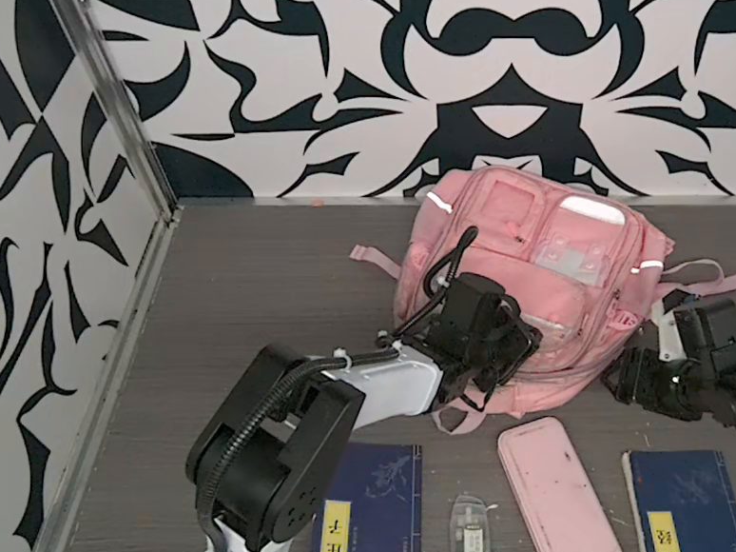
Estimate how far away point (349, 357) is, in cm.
59.8
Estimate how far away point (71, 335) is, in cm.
101.4
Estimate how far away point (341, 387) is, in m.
0.565
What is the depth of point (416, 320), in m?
0.809
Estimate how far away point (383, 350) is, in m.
0.694
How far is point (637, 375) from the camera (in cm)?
82.6
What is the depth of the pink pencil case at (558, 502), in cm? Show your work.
Opposite edges: (524, 519), (591, 485)
Actual size ~ 9.2 cm
Apparent size = sqrt((591 - 524)**2 + (519 - 485)**2) = 75 px
Focal length ~ 720 px
Depth = focal length * actual size / apparent size = 720 * 9.2 / 75 = 88.3 cm
